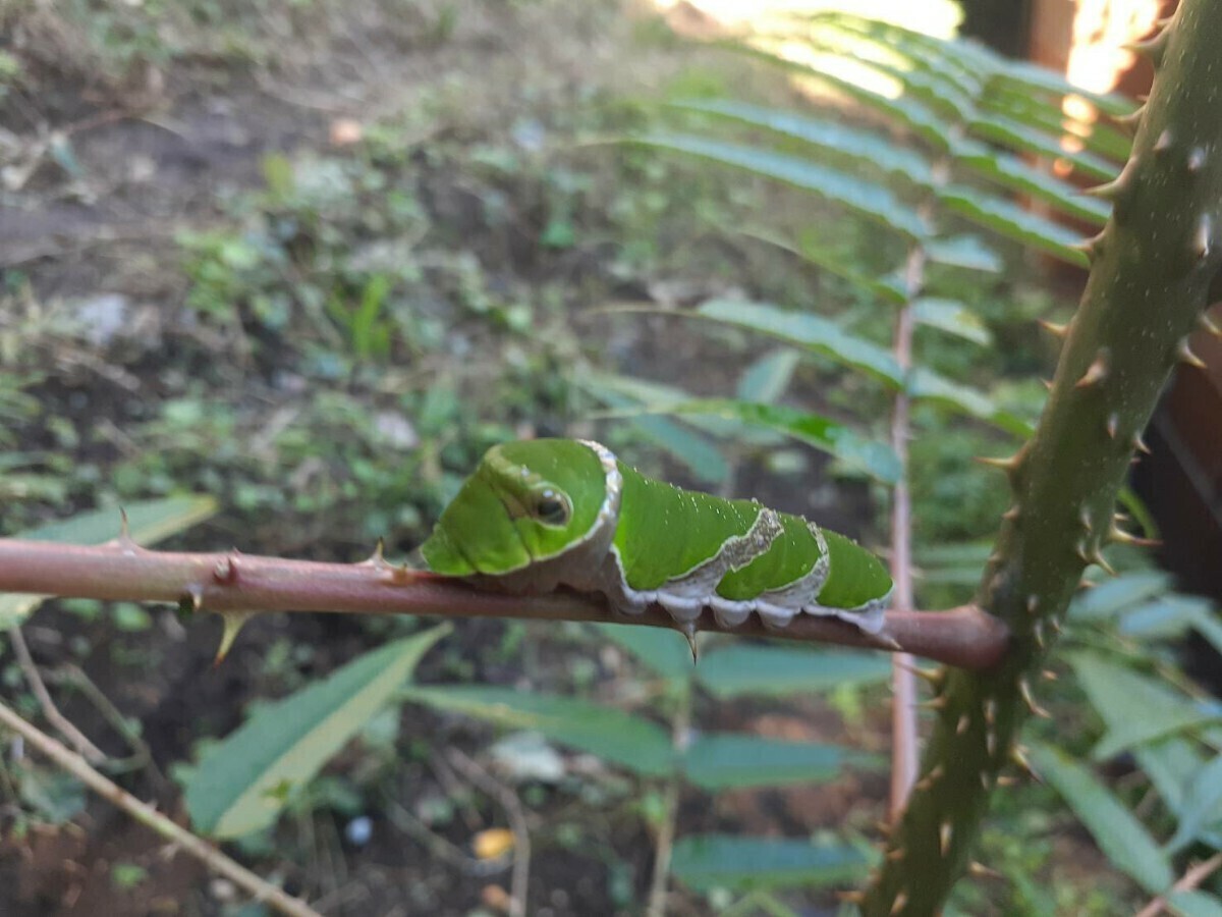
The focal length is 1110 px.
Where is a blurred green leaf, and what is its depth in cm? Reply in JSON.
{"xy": [800, 177], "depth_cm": 23.5}
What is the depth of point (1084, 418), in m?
0.154
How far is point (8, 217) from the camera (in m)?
0.254
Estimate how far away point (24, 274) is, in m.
0.269
